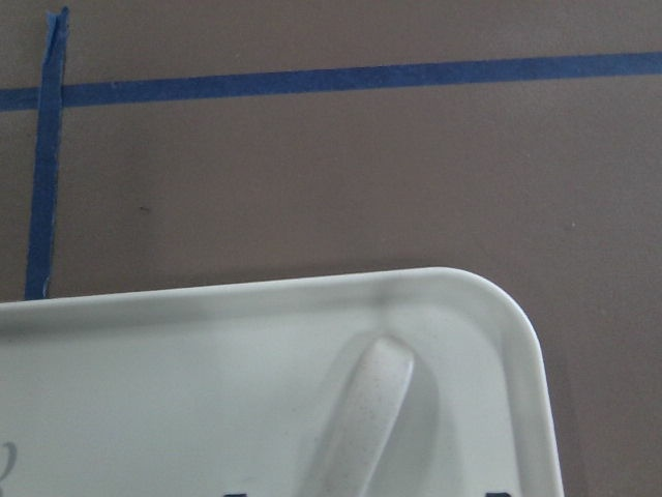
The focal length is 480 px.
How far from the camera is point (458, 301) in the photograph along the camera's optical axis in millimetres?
172

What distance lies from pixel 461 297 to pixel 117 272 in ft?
0.424

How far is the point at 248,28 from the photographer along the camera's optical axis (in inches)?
8.00

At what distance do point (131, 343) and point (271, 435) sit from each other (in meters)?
0.061

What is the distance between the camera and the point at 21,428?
17.1 cm

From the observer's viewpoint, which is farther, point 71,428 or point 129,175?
point 129,175

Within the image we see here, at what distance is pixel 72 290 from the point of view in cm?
18.3

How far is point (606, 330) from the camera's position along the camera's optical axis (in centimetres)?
17.5

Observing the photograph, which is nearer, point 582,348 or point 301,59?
point 582,348

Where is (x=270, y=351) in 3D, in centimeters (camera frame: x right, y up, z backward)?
(-2.2, -3.6, -17.5)

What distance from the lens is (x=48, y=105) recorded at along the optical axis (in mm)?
199

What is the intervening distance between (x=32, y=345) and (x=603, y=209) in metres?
0.220

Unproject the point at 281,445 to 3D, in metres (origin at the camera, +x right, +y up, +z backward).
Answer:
(-0.017, -0.068, -0.168)

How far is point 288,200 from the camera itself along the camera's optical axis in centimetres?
18.8

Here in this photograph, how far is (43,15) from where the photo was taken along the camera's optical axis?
0.679 ft

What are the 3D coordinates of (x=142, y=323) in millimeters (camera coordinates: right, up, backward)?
(-69, -26, -177)

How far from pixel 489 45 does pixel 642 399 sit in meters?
0.148

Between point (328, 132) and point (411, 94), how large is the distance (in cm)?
3.7

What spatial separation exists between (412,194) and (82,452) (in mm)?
153

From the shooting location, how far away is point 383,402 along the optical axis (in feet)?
0.554

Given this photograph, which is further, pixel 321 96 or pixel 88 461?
pixel 321 96
